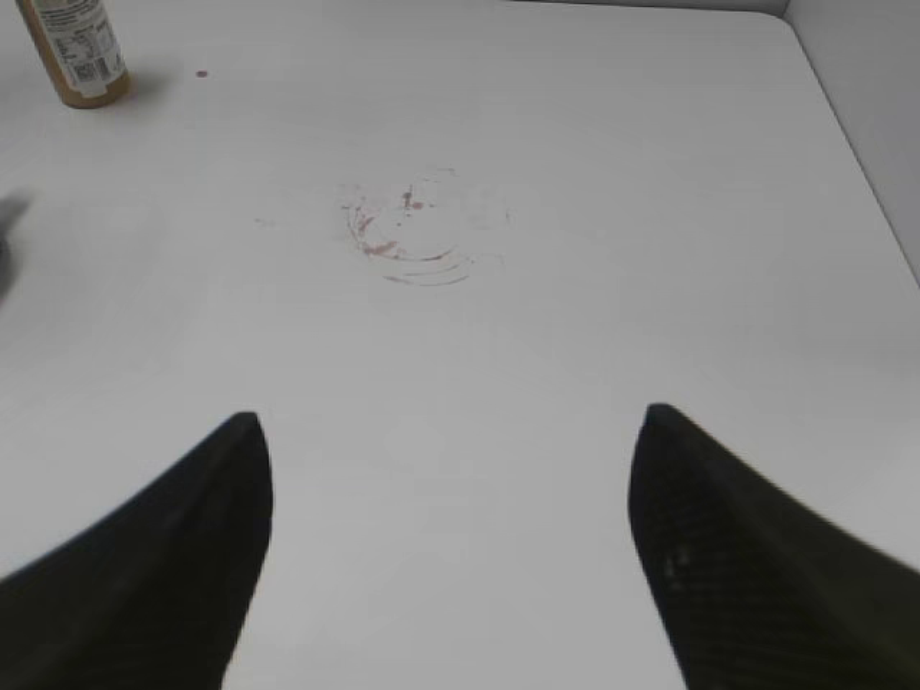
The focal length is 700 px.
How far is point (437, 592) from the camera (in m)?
0.305
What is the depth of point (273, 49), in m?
0.566
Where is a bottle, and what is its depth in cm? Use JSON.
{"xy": [72, 32], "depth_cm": 47.0}
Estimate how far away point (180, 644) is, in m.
0.083
